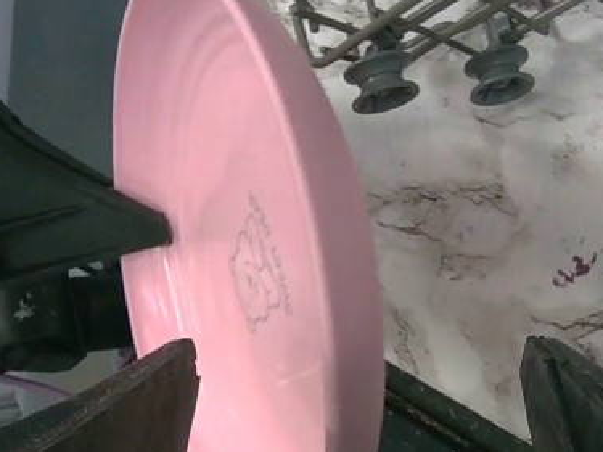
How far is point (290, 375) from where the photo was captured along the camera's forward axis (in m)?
0.20

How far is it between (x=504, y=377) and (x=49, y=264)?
22.0 centimetres

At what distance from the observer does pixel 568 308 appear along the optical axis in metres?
0.28

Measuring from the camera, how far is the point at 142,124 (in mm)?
270

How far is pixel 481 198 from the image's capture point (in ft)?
1.05

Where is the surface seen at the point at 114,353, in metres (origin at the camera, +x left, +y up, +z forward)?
(0.171, -0.119, 0.604)

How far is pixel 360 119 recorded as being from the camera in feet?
1.27

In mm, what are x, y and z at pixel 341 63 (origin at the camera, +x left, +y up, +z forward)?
(-26, 100, 398)

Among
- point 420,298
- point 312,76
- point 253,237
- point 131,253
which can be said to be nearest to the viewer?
point 312,76

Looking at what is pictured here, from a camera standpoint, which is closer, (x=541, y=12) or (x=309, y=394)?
(x=309, y=394)

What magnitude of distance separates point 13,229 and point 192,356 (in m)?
0.16

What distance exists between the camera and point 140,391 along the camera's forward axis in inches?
4.66

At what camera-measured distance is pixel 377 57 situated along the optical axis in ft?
0.84

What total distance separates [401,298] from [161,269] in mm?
140

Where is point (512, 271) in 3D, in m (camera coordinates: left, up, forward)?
(-0.106, -0.022, 0.306)

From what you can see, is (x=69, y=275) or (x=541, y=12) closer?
(x=541, y=12)

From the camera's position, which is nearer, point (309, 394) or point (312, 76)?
point (312, 76)

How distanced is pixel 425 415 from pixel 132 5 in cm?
25.4

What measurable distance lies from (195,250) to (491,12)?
0.16 metres

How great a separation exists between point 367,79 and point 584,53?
0.11 m

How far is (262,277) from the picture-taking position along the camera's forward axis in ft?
0.69

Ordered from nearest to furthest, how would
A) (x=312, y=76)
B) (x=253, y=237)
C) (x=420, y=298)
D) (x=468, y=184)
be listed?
(x=312, y=76) < (x=253, y=237) < (x=468, y=184) < (x=420, y=298)

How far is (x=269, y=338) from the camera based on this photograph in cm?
21.1
